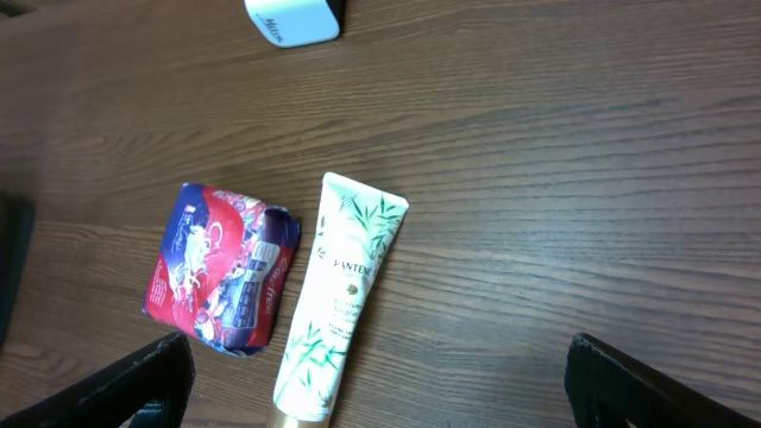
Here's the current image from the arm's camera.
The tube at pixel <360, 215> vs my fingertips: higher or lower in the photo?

higher

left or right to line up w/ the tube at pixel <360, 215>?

left

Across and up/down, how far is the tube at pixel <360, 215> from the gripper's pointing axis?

left by 1.4 cm, then down by 5.7 cm

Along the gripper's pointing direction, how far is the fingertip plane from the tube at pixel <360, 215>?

20.3 cm

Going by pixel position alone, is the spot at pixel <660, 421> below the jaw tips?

yes

